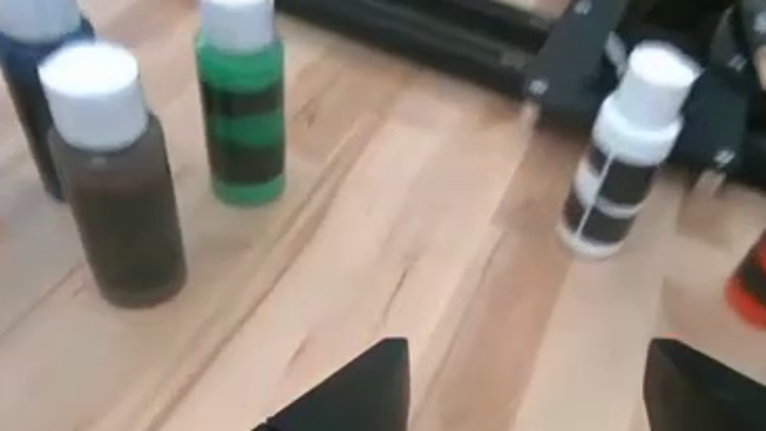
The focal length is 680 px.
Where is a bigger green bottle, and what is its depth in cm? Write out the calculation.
Location: (239, 49)
Endpoints: (200, 84), (283, 82)
Span in pixels = √((283 - 200)² + (84 - 82)²) = 83 px
Real span ≈ 3.2 cm
Depth = focal length · real span / span in pixels = 680 · 3.2 / 83 = 26.2 cm
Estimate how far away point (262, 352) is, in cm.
26.1
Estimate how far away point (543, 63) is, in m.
0.388
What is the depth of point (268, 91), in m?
0.271
